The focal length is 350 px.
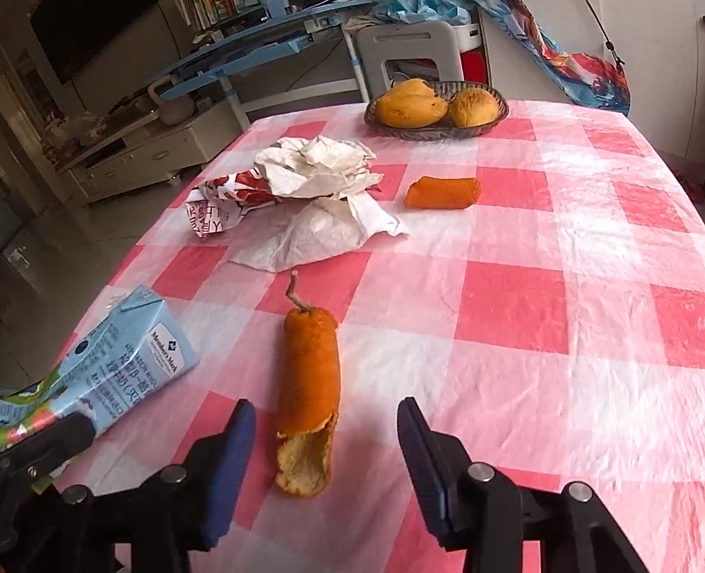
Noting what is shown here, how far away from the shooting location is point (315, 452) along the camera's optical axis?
0.123 m

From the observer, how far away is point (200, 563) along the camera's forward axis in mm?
99

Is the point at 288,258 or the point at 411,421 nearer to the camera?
the point at 411,421

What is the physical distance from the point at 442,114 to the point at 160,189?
1802mm

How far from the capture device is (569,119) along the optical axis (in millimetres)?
281

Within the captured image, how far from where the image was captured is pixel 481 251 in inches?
7.37

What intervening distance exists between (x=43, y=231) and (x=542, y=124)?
376.8 cm

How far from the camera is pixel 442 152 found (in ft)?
0.897

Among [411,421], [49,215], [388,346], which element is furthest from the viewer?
[49,215]

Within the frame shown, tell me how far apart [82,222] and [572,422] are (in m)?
2.696

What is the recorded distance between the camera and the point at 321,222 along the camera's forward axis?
0.680 ft

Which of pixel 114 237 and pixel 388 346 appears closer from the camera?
pixel 388 346

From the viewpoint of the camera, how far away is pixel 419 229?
0.211 metres

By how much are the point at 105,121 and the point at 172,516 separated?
237.2cm

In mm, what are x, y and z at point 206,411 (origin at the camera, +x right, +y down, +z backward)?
(-73, 62, -154)

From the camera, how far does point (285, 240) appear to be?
22.4 centimetres

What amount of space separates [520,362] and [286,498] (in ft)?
0.372

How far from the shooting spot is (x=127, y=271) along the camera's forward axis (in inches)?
10.58

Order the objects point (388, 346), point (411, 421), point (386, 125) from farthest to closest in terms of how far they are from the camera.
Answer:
point (386, 125) > point (388, 346) > point (411, 421)

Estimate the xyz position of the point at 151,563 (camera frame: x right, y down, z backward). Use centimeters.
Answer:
(-3.6, 5.0, -4.0)

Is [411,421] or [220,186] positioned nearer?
[411,421]

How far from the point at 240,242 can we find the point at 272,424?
0.490ft

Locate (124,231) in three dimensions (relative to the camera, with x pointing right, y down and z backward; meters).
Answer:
(-1.108, -0.304, -1.427)
